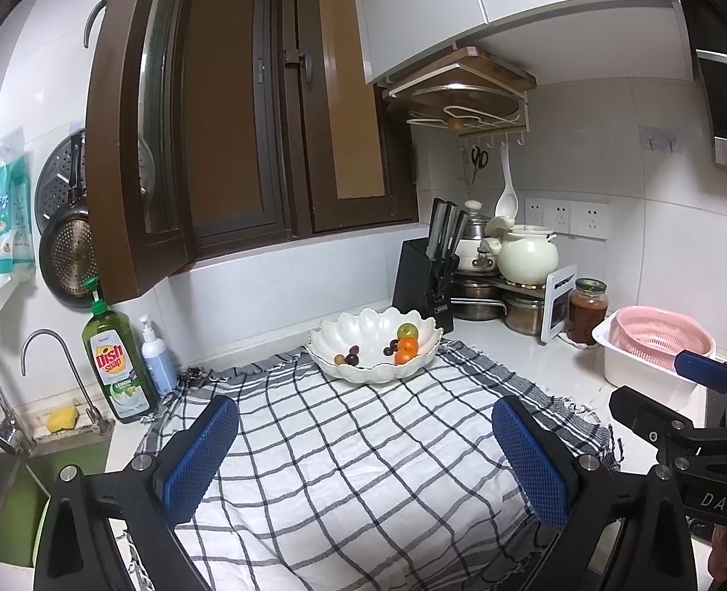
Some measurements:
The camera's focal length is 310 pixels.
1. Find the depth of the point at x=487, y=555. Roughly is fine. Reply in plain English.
The point at x=487, y=555 lies at roughly 27 cm from the camera.
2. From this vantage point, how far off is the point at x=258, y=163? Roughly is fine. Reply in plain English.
Looking through the camera, the point at x=258, y=163 is about 75 cm away.
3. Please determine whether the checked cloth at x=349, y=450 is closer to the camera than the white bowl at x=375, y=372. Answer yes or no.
Yes
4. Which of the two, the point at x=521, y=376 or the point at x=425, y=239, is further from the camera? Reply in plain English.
Given the point at x=521, y=376 and the point at x=425, y=239, the farther one from the lens is the point at x=425, y=239.
